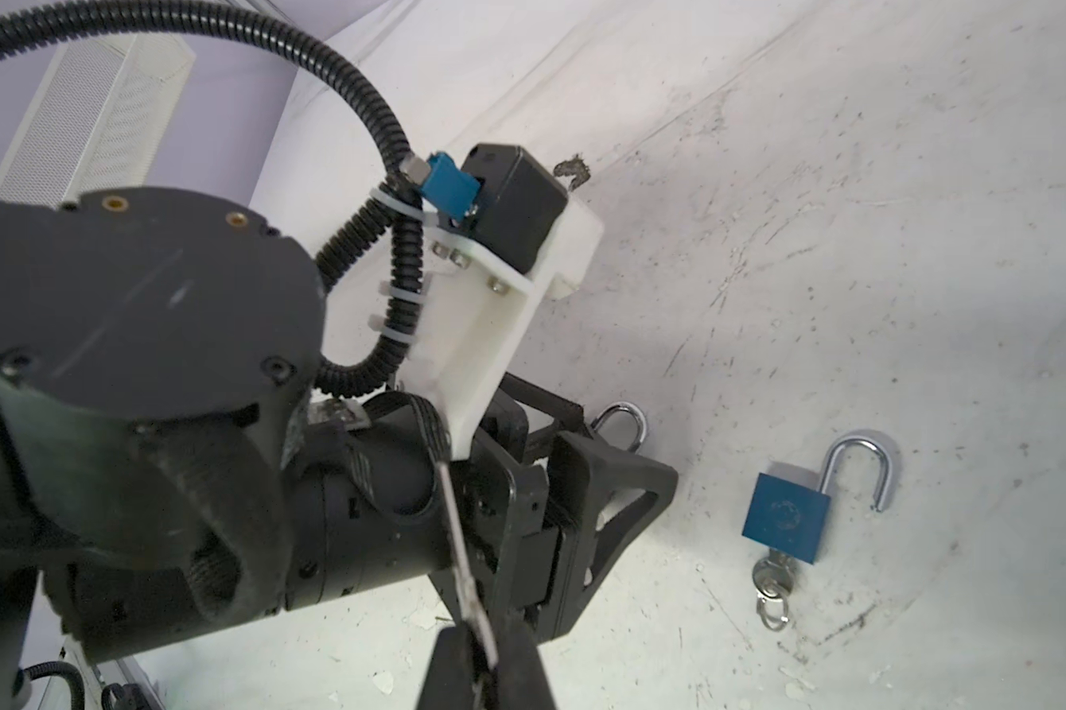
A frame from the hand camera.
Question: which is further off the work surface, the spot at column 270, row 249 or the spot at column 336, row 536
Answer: The spot at column 270, row 249

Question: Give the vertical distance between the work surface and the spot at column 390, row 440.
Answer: ~5.1 in

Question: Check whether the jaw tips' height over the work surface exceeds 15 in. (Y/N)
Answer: N

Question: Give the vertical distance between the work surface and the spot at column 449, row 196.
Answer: ~5.9 in

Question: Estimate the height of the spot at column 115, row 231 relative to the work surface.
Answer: ~8.7 in

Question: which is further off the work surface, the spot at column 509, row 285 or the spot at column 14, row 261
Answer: The spot at column 14, row 261

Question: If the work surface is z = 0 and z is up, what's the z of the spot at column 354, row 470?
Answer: ~5.5 in

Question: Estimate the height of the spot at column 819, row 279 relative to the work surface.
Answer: ~0.0 in

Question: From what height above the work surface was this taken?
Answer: ~9.5 in

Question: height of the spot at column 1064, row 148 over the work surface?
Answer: ~0.0 in

